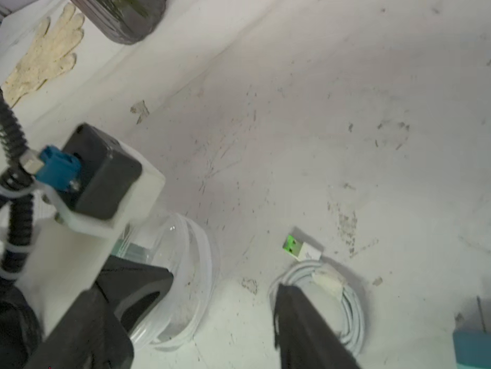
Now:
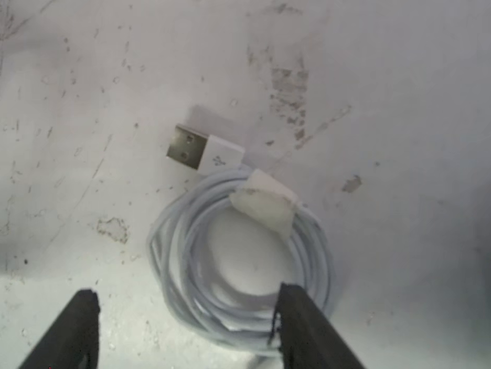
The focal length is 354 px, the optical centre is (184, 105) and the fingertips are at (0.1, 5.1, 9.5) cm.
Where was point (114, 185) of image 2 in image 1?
[253, 261]
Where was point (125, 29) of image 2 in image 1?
[267, 183]
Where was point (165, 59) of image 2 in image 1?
[286, 200]
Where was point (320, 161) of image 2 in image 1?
[361, 266]
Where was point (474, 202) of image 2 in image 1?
[441, 301]
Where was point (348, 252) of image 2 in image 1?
[374, 318]
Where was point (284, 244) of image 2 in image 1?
[339, 305]
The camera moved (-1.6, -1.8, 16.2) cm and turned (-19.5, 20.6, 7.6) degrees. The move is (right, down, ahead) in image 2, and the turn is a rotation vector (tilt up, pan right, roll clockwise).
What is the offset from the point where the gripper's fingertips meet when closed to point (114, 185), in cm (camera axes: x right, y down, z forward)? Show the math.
Match in image 1: (253, 261)
Lens distortion: small, but non-square pixels can throw off triangulation
Estimated depth ~ 14.3 cm
Right of the camera ~ -2.8 cm
Down from the camera ~ 3.0 cm
Offset = (right, down, depth) - fingertips = (-2.8, 3.0, 14.3) - (0.1, 5.1, 9.5) = (-2.9, -2.1, 4.8) cm
Would closing now pinch that exact spot? no
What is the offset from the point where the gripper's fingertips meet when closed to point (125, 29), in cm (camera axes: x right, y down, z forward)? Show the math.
Match in image 1: (267, 183)
Lens distortion: small, but non-square pixels can throw off triangulation
Estimated depth ~ 14.4 cm
Right of the camera ~ -2.4 cm
Down from the camera ~ -2.9 cm
Offset = (right, down, depth) - fingertips = (-2.4, -2.9, 14.4) - (0.1, 5.1, 9.5) = (-2.5, -8.0, 4.9) cm
Would closing now pinch that exact spot? no
